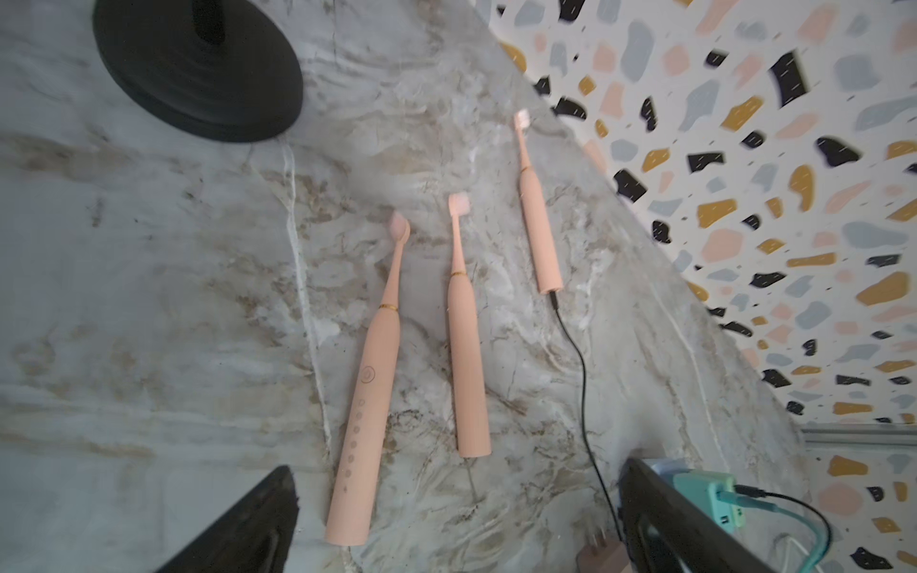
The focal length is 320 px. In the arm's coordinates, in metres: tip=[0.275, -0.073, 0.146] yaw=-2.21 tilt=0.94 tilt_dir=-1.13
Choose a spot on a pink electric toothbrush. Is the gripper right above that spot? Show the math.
Pink electric toothbrush: at (361, 454)
Where the gripper would land: (341, 447)
Gap right in the picture: about 0.010 m
Gap up in the picture: about -0.004 m
Picture right, in the arm's axes = (cos(yaw), sin(yaw)) = (cos(-2.21), sin(-2.21)) = (-0.597, -0.803)
Picture up, in the arm's axes = (-sin(yaw), cos(yaw)) = (0.803, -0.597)
Move = gap right * picture right + gap up * picture up = 0.010 * (-0.597, -0.803) + (-0.004) * (0.803, -0.597) = (-0.009, -0.006) m
Target = tip + move = (0.275, -0.073) + (-0.009, -0.006) = (0.266, -0.079) m
Length of the move = sqrt((-0.009)^2 + (-0.006)^2) = 0.011 m
Lined up (within 0.02 m)? 0.011 < 0.02, so yes
